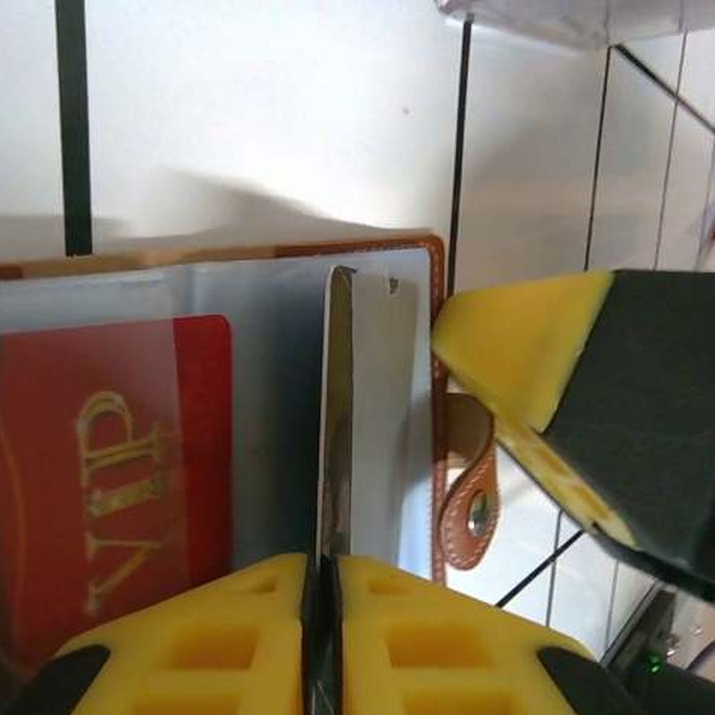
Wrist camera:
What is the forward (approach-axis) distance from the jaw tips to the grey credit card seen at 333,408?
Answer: 1.7 cm
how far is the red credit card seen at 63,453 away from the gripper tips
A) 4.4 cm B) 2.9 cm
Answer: A)
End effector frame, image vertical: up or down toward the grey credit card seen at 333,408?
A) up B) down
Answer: A)
